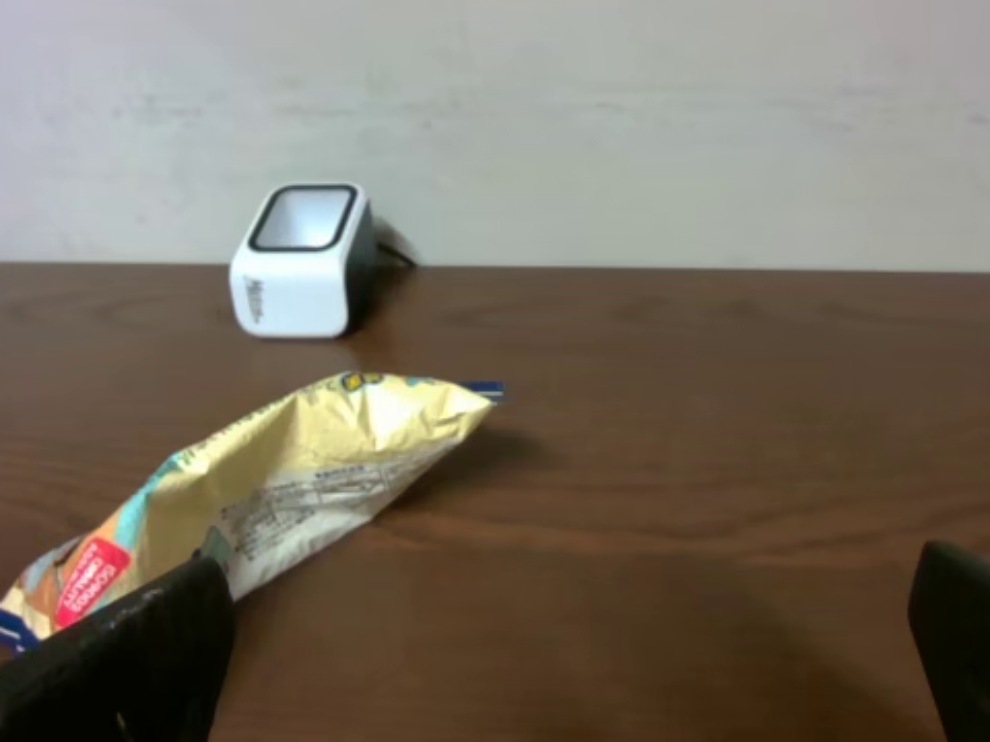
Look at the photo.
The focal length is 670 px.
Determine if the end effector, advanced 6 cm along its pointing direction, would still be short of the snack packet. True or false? True
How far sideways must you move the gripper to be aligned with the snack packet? 12.6 cm left
